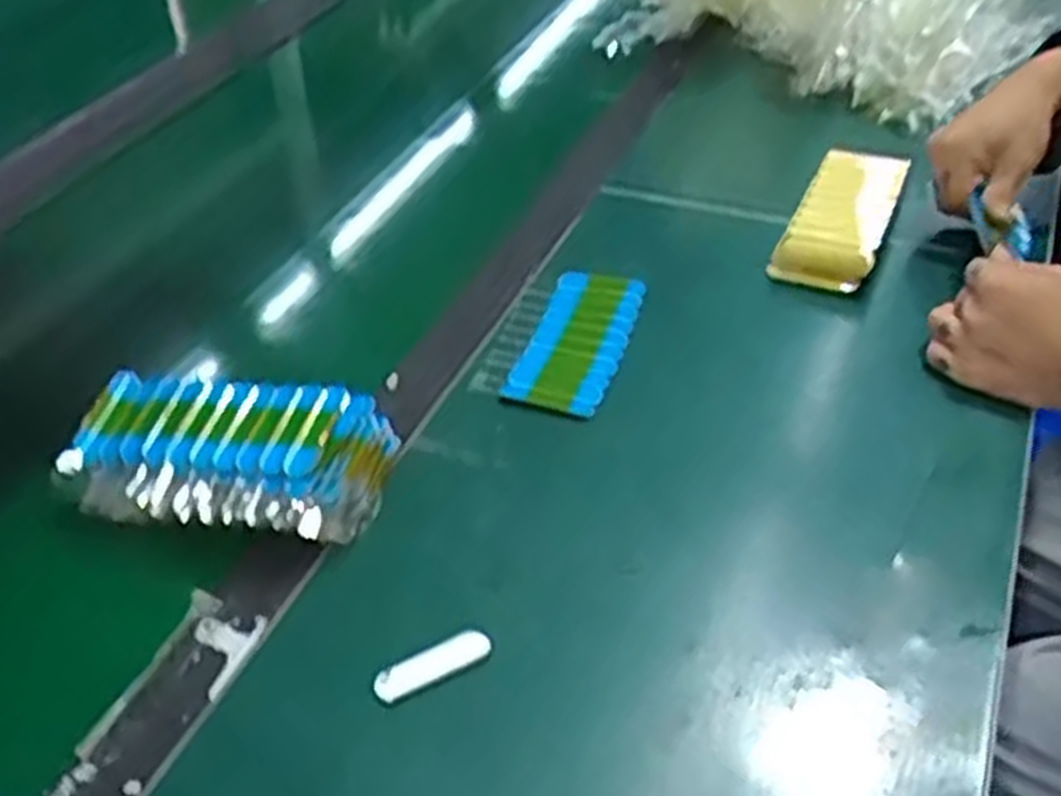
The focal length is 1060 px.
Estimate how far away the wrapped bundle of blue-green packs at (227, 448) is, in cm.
61.1
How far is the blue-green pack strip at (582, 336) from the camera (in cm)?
73.5
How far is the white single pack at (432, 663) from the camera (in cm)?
53.2
